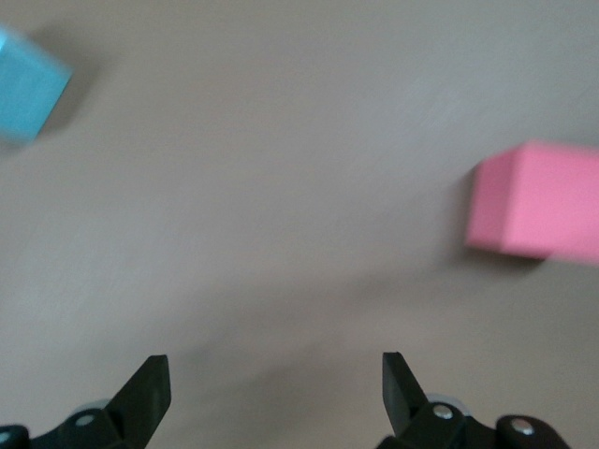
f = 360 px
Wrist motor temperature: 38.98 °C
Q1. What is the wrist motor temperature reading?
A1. 38.98 °C

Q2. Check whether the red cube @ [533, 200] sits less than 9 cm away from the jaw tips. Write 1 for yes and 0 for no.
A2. 0

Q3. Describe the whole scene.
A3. A plain grey surface is seen from a camera above the gripper, with two black gripper fingers spread apart at the bottom of the view. A light blue block is partly visible at the upper left, and a pink block is partly cut off at the right edge. The blocks look slightly blurry and cast soft shadows.

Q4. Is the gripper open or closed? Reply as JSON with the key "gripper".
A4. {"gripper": "open"}

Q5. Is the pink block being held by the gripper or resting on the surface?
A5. Resting on the surface

